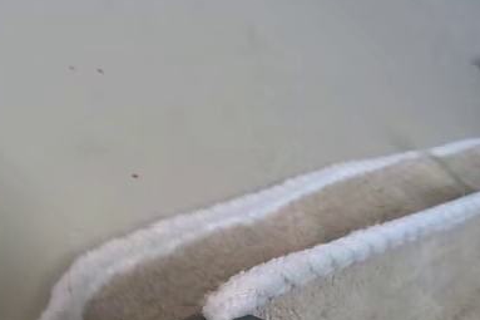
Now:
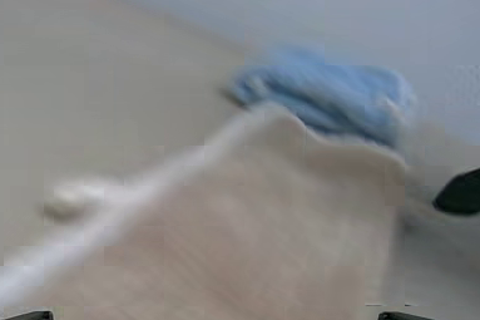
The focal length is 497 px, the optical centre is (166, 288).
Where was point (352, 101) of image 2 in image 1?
out of view
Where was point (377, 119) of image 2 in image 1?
out of view
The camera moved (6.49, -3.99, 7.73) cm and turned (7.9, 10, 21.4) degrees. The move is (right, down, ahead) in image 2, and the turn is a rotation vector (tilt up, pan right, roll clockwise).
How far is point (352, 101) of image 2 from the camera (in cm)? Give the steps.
Match in image 1: out of view, so can't triangulate
Depth by eye ≈ 42.5 cm
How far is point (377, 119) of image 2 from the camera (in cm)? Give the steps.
Match in image 1: out of view, so can't triangulate
Depth by eye ≈ 42.1 cm
